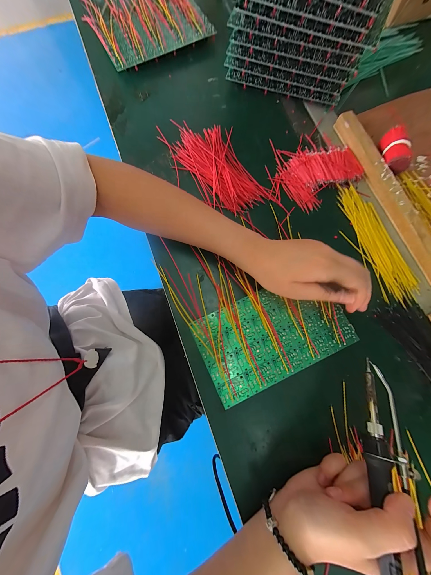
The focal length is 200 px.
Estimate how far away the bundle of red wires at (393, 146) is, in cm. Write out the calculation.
Edges: (388, 130), (406, 169)
Real span: about 5.8 cm
Apparent span = sqrt((406 - 388)^2 + (169 - 130)^2) = 43 px
Distance from the camera = focal length * real span / apparent span = 200 * 5.8 / 43 = 27.0 cm
